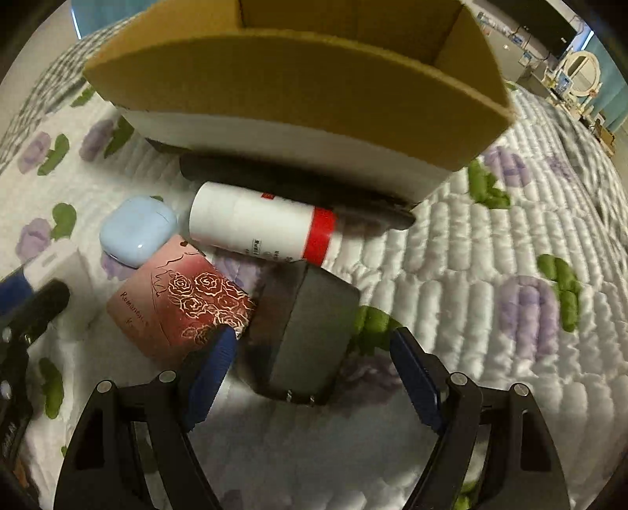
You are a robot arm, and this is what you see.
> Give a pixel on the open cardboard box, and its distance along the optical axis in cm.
column 294, row 79, 7 centimeters
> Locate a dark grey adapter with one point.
column 309, row 334
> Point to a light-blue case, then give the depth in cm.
column 135, row 232, 12 centimeters
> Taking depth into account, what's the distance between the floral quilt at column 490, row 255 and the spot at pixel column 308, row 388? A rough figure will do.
roughly 12 centimeters
